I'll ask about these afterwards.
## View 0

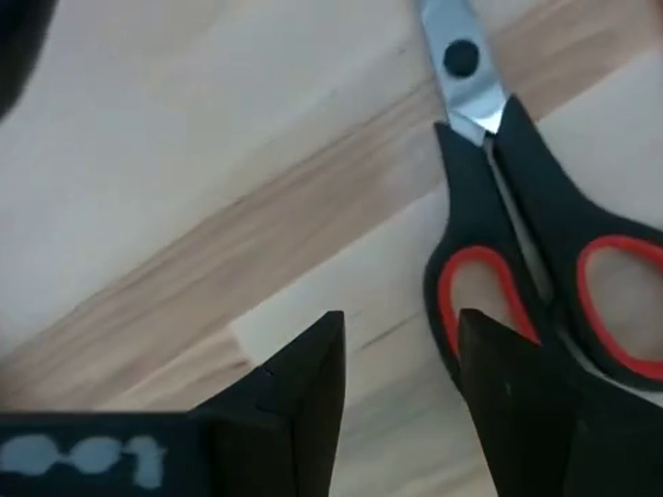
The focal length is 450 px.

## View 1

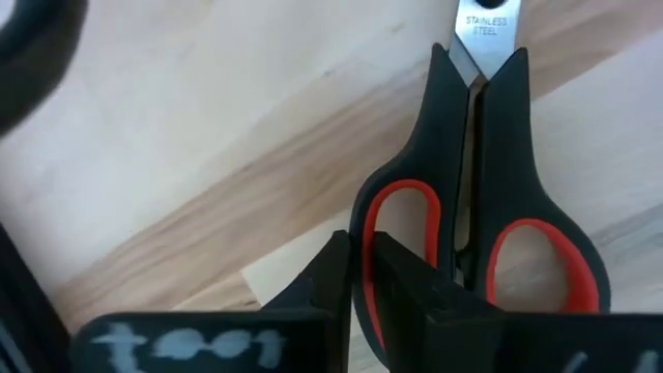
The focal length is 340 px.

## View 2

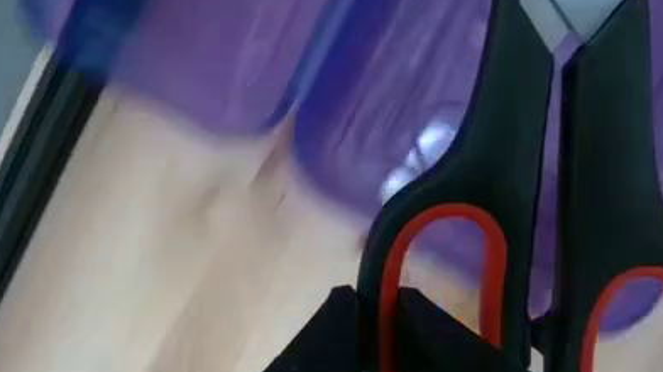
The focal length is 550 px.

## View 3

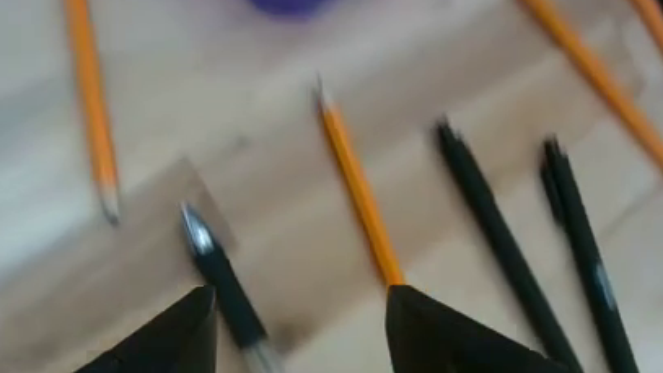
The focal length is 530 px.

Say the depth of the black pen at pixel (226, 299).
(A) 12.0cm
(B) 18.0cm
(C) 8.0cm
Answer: B
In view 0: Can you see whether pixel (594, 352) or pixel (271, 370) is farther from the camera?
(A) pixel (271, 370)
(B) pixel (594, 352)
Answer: B
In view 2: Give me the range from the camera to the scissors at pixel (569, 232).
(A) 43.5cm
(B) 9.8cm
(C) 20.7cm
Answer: B
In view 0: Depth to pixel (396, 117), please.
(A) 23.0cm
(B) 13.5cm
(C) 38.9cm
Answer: B
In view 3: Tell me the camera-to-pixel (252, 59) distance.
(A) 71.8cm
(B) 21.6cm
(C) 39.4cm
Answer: B
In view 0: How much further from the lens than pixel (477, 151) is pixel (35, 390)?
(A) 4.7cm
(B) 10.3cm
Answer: A
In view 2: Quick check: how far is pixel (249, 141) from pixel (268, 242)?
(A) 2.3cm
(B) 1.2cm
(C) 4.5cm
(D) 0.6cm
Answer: C
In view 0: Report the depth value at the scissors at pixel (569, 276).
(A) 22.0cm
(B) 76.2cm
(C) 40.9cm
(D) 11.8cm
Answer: D
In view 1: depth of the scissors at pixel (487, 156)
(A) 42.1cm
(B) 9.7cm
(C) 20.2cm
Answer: B
